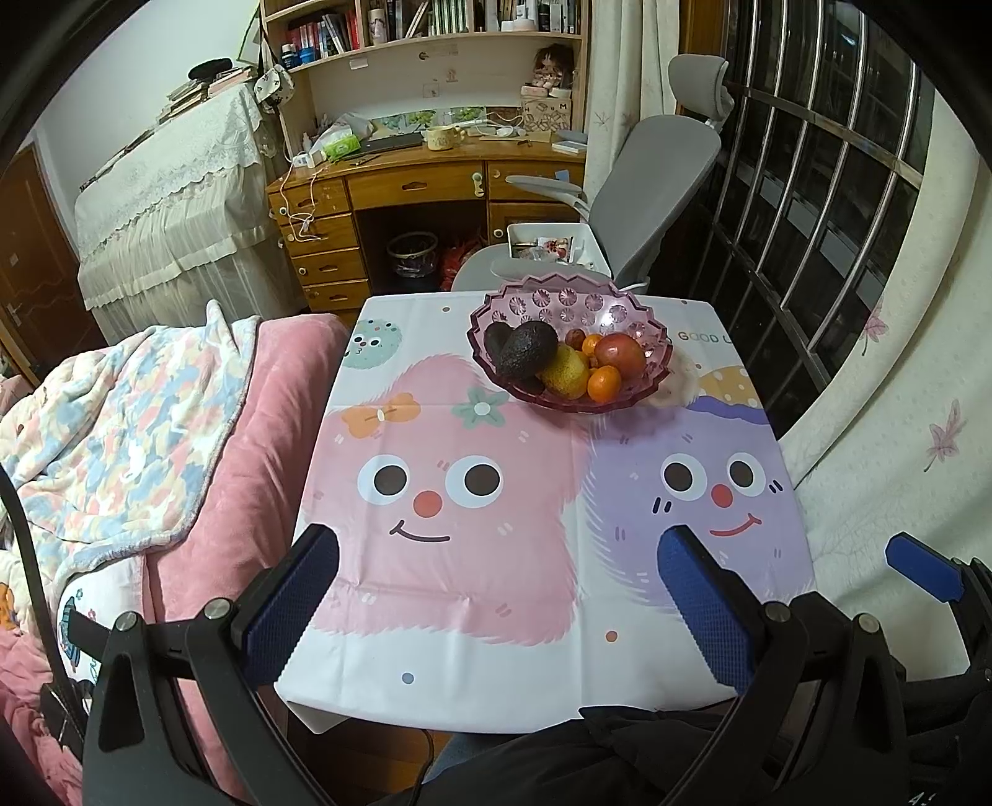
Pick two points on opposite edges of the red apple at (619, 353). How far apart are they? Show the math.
Real span ≈ 6.9 cm
Endpoints: (599, 341), (645, 370)
Span in the image = √((645 − 599)² + (370 − 341)²) = 54 px
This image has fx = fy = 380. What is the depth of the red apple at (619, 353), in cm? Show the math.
Depth = focal length × real span / span in the image = 380 × 6.9 / 54 = 48.6 cm
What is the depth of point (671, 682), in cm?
30.1
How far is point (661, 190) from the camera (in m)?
0.617
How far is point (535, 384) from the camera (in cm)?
46.6
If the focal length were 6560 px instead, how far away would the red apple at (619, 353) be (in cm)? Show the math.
Depth = focal length × real span / span in the image = 6560 × 6.9 / 54 = 838.2 cm
